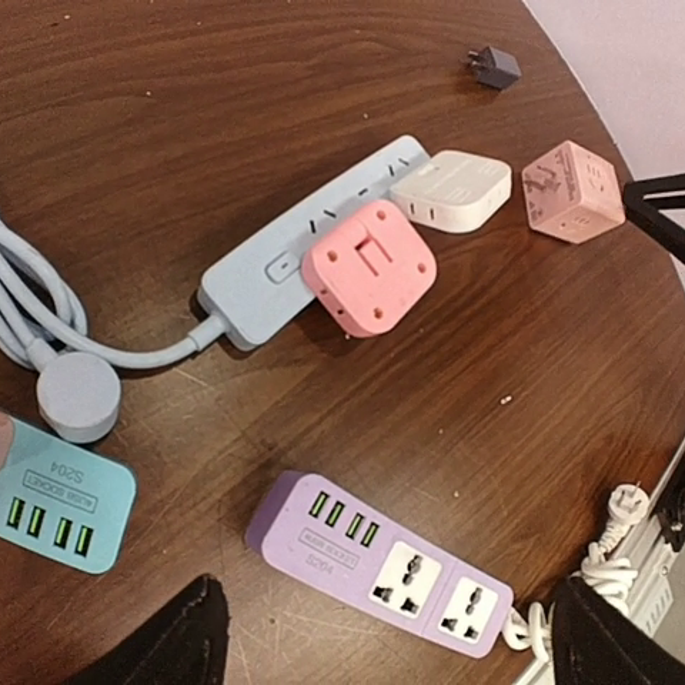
Answer true or false: in the wrist camera view, the gripper is to the left of the light blue power strip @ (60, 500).

false

A pointer held at the light blue power strip should indicate the pink adapter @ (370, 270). Which way in the image does it aim horizontally, right or left?

right

